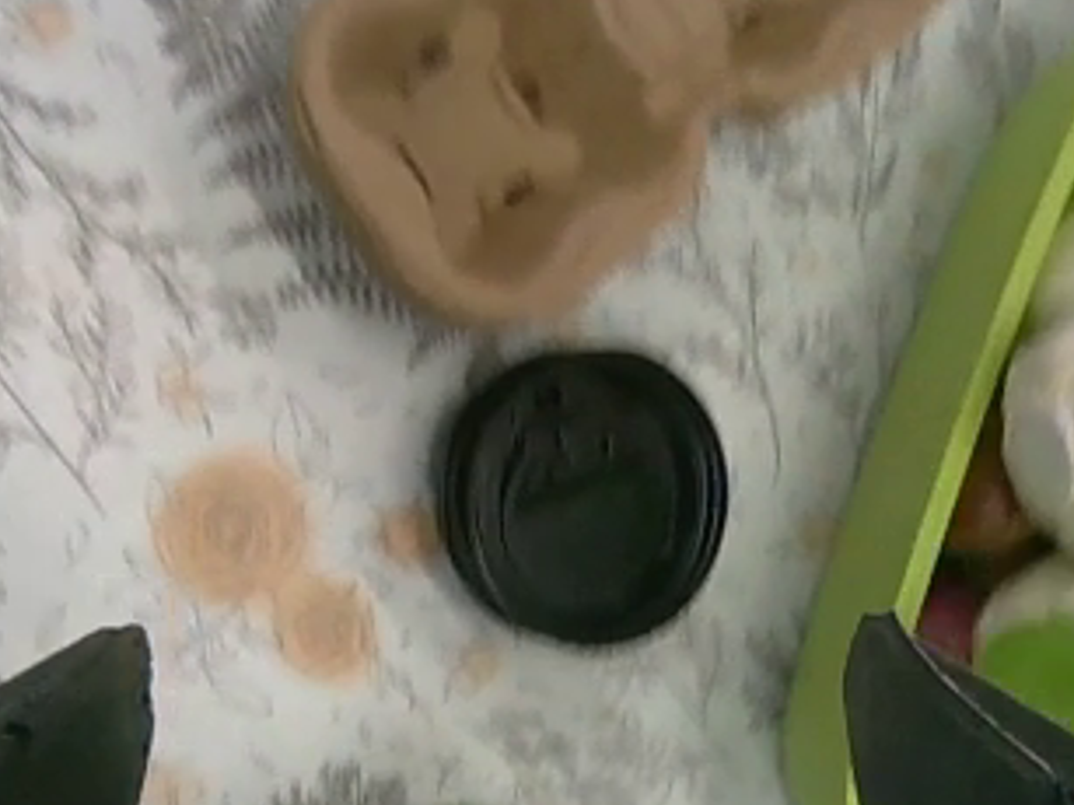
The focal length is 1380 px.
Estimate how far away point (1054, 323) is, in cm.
40.9
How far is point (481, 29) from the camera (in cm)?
40.3
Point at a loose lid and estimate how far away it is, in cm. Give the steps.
Pixel: (578, 495)
Edges: (578, 351), (578, 645)
Size in the image = 645 − 351 = 294 px
Physical size ≈ 8.8 cm
Depth = focal length × physical size ÷ size in the image = 1380 × 8.8 ÷ 294 = 41.3 cm
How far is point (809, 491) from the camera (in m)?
0.48
